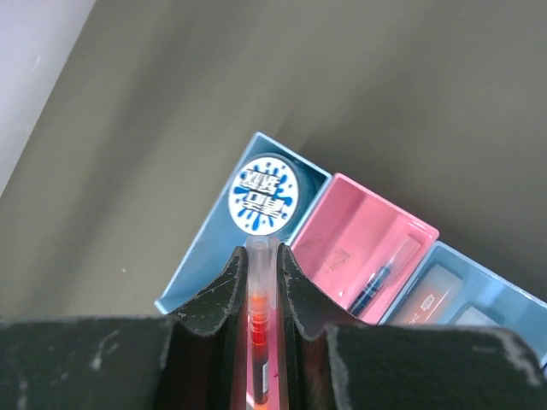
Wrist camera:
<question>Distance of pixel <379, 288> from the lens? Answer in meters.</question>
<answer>Estimated at 0.27 meters.</answer>
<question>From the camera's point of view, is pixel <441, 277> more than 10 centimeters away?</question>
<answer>yes</answer>
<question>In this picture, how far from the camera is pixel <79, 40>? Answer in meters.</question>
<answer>0.51 meters.</answer>
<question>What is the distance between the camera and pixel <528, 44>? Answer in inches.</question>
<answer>Roughly 10 inches from the viewpoint.</answer>
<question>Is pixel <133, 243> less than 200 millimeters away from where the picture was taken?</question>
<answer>no</answer>
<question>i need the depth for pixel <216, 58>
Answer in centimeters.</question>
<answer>38 centimeters or so.</answer>
